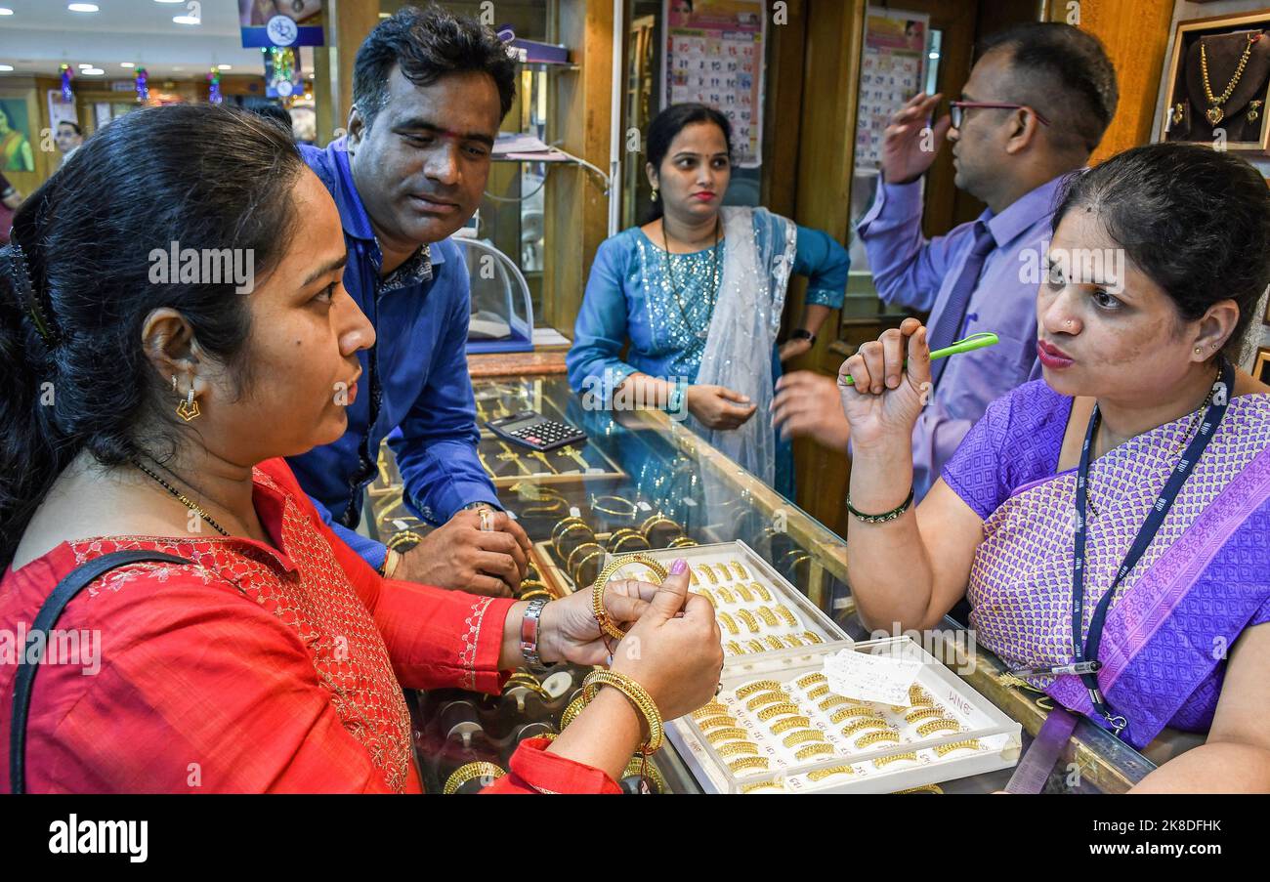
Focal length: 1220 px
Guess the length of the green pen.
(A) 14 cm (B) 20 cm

(A) 14 cm

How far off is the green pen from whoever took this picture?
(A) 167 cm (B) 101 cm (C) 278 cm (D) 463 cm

(B) 101 cm

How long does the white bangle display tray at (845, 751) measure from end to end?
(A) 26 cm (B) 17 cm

(A) 26 cm

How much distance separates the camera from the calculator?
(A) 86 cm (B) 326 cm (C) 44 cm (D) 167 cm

(D) 167 cm

